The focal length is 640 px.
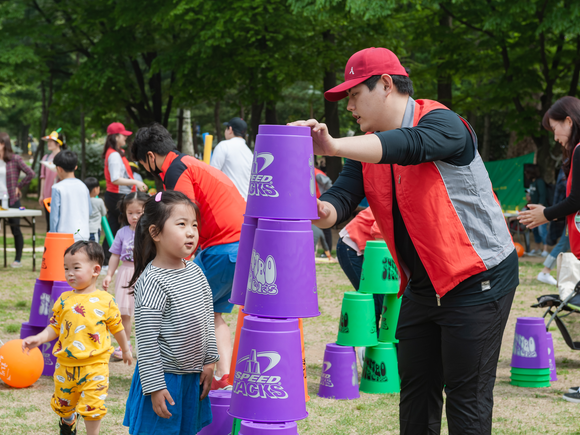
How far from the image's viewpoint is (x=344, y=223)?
648 inches

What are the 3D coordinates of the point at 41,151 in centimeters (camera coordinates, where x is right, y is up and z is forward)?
(-1081, 287, 2793)

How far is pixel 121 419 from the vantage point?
14.0 feet

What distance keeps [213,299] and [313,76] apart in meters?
13.7

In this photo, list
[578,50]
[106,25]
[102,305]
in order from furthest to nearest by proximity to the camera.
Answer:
[106,25] → [578,50] → [102,305]

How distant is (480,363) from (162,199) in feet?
5.12

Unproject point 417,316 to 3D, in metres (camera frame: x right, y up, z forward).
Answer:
(0.56, -0.43, 2.80)

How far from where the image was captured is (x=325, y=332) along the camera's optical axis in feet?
22.9

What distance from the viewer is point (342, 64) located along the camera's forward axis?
17282 millimetres

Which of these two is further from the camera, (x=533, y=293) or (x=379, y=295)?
(x=533, y=293)

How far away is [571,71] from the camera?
17331 mm

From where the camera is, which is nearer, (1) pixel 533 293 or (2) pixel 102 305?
(2) pixel 102 305

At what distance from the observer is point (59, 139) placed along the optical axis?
33.6 ft

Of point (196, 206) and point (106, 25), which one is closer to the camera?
point (196, 206)

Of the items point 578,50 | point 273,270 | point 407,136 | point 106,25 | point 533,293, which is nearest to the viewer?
point 407,136

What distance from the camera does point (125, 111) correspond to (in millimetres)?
22060

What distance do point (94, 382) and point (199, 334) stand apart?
1090 mm

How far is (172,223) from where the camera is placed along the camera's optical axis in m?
2.91

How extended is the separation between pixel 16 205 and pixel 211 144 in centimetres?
633

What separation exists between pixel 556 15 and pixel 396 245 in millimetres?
12198

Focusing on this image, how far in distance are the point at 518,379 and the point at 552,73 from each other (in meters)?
11.9

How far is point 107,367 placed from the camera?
146 inches

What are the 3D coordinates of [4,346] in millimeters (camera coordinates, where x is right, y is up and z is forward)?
(-2194, -993, 4929)
